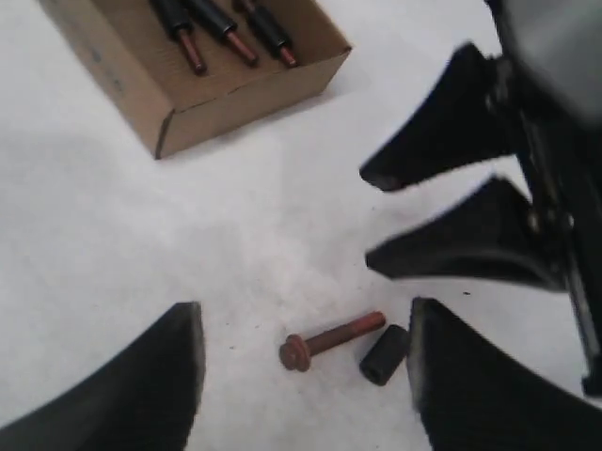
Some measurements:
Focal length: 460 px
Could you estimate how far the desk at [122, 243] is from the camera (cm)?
24.8
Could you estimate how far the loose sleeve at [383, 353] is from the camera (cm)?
26.6
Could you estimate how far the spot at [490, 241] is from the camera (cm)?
18.6
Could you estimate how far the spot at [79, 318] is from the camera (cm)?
22.5
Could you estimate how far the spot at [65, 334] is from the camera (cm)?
21.9
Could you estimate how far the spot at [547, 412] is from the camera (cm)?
6.9
